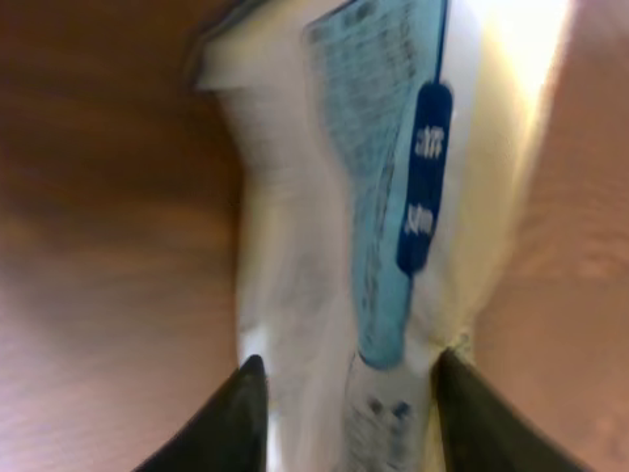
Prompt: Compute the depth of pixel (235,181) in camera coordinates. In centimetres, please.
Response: Approximately 16.9 centimetres.

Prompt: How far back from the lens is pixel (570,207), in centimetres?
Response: Approximately 36.4 centimetres.

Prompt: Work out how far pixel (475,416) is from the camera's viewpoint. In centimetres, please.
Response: Approximately 6.3 centimetres.

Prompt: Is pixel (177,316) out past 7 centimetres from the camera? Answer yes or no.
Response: Yes.

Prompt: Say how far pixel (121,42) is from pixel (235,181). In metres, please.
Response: Approximately 0.059 metres.

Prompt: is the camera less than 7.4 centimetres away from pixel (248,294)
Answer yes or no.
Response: No.

